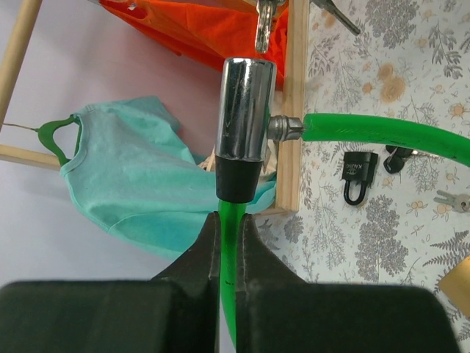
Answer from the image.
I'd like to know the width of the shiny silver barrel at (249, 75). In mm, please.
20 millimeters

Report the longest visible dimension of the shiny silver barrel at (249, 75).
A) 38 millimeters B) 10 millimeters C) 20 millimeters
A

How far from the camera would you say the shiny silver barrel at (249, 75) is?
A) 45 millimeters B) 73 millimeters C) 118 millimeters D) 28 millimeters
C

